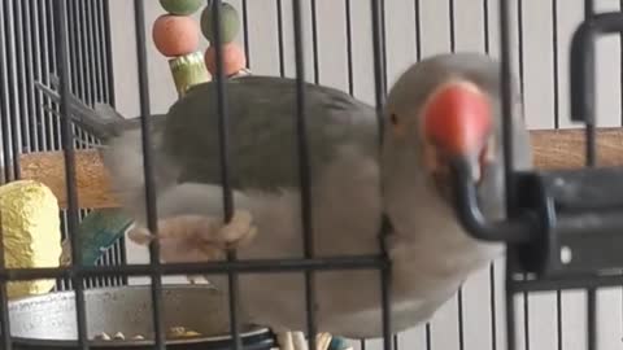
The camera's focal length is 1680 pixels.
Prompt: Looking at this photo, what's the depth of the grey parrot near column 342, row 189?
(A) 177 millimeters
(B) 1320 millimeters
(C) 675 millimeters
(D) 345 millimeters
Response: C

